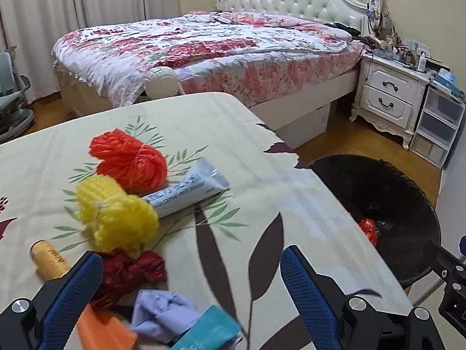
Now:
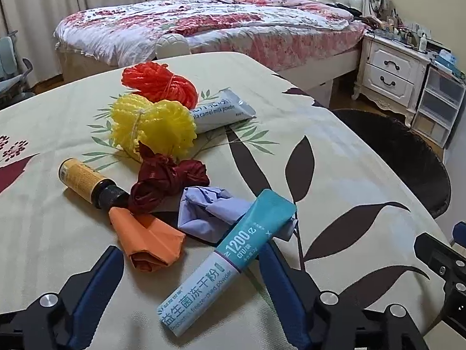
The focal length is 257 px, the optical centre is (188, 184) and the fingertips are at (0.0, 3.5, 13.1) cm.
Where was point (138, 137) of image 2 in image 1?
[98, 231]
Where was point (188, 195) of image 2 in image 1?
[142, 299]
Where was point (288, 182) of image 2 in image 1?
[250, 276]
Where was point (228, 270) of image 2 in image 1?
out of view
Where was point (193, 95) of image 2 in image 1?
[162, 169]
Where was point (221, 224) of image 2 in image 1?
[170, 333]
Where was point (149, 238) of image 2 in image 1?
[103, 341]
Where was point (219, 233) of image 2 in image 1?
[168, 337]
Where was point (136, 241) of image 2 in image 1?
[90, 344]
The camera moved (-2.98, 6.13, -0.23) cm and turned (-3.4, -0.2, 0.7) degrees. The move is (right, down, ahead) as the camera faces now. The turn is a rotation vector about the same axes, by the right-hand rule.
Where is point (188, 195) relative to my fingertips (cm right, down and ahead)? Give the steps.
In image 1: (142, 299)
Lens distortion: too large to triangulate
Estimated depth ≈ 16.2 cm
Right of the camera = (x − centre x) × depth ÷ focal length = (188 − 188) × 16.2 ÷ 257 = 0.0 cm
Down from the camera = (y − centre y) × depth ÷ focal length = (195 − 184) × 16.2 ÷ 257 = 0.7 cm
From the fingertips = (right, down, depth) − fingertips = (0.0, 0.7, 16.2) − (0.0, 3.5, 13.1) = (0.0, -2.8, 3.1) cm
Would closing now pinch that exact spot? no
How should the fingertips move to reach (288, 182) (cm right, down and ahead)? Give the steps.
In image 1: (250, 276)
Lens distortion: too large to triangulate
Estimated depth ≈ 19.2 cm
Right of the camera ≈ 7.9 cm
Down from the camera ≈ -0.2 cm
From the fingertips = (right, down, depth) − fingertips = (7.9, -0.2, 19.2) − (0.0, 3.5, 13.1) = (7.9, -3.7, 6.1) cm
Would closing now pinch that exact spot? no
